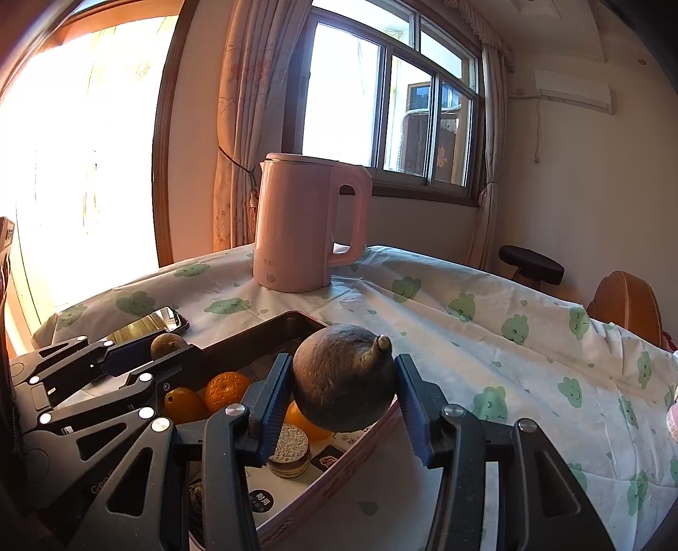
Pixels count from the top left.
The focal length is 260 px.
Operator: Give me the range from the camera to pixel column 379, row 353.
A. 435 mm B. 263 mm C. 159 mm D. 96 mm
Robot: D.
Operator: Looking at this photo, what's the depth of pixel column 287, row 293?
A. 409 mm B. 852 mm
Robot: A.
Operator: What depth would a depth sensor at the camera report for pixel column 391, row 298?
A. 271 mm B. 396 mm C. 186 mm
Robot: B.
Operator: Pixel column 219, row 87 or pixel column 547, row 190, which one's closer?
A. pixel column 547, row 190 B. pixel column 219, row 87
Robot: B.
